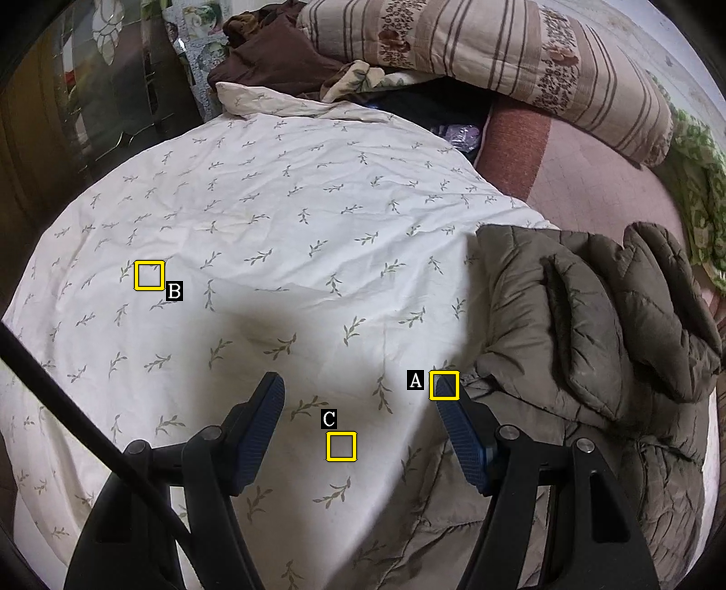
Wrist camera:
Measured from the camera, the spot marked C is 0.16 m away.
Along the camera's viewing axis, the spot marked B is 0.21 m out.
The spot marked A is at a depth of 0.10 m.
